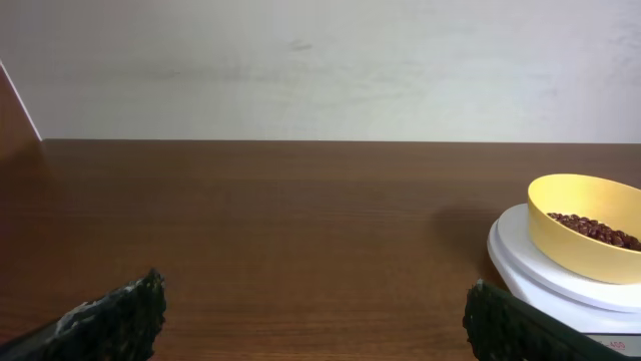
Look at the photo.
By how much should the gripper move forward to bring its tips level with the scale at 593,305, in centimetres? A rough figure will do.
13 centimetres.

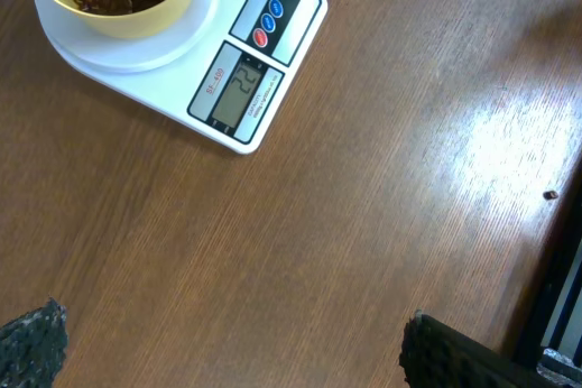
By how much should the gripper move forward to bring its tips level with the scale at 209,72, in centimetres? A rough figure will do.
23 centimetres.

